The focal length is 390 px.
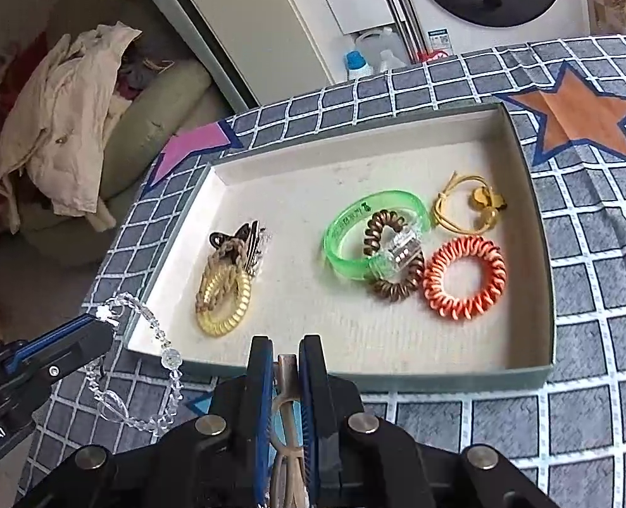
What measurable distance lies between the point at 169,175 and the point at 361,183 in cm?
29.6

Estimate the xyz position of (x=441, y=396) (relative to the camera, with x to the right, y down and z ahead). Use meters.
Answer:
(0.073, 0.079, 0.200)

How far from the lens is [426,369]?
0.694ft

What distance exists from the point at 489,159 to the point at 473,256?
0.10 meters

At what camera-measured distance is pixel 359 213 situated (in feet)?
0.96

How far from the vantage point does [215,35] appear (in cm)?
97.6

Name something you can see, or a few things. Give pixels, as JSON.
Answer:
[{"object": "dangling bracelet", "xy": [166, 360]}, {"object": "thin beige hairpin", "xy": [287, 477]}]

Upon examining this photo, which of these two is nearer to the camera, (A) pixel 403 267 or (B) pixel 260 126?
(A) pixel 403 267

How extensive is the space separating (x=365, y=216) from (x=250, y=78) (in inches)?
38.41

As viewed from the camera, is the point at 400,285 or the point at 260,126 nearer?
the point at 400,285

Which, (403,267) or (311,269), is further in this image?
(311,269)

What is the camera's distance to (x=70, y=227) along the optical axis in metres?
1.15

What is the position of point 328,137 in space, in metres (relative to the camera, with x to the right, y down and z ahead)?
(0.014, -0.103, 0.336)

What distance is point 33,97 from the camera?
913mm

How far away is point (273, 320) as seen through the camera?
277 mm

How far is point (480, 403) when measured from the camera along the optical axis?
188mm

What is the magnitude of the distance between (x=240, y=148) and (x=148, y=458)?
0.43m

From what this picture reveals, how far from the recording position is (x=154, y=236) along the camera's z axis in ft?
1.39
